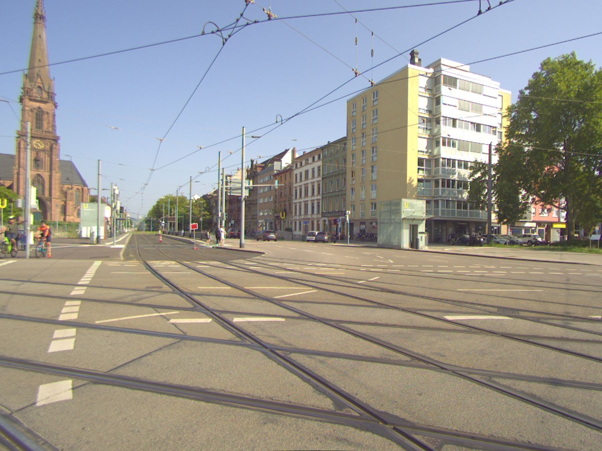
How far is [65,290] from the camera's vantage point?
8469 millimetres

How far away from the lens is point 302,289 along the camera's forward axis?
29.2 ft

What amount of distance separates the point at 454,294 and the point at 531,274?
601 cm

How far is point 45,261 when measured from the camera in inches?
604

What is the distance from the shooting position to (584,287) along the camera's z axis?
31.1ft

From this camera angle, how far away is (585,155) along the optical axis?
38.9 m

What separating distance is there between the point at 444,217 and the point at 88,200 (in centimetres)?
4745

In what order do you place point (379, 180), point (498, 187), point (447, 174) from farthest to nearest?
point (379, 180) > point (447, 174) > point (498, 187)

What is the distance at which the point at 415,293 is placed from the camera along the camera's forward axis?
8.52 m

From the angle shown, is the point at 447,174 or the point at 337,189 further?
the point at 337,189

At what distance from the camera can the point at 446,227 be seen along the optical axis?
51.6 meters

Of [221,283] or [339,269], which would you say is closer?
[221,283]

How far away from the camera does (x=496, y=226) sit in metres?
56.3

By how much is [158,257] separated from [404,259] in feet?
38.6

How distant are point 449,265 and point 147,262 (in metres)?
12.4

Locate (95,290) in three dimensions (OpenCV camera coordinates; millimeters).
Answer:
(-4669, 1418, 8615)

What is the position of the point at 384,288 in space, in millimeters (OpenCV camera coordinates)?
(2100, 1516, 9224)

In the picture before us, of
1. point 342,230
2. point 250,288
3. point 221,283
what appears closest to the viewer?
point 250,288

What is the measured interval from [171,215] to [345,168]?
38.1 metres

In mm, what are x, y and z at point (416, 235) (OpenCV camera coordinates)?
(10426, 900, 32913)

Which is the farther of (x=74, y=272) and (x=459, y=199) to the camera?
(x=459, y=199)

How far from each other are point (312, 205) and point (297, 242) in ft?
137

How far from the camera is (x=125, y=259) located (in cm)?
1643
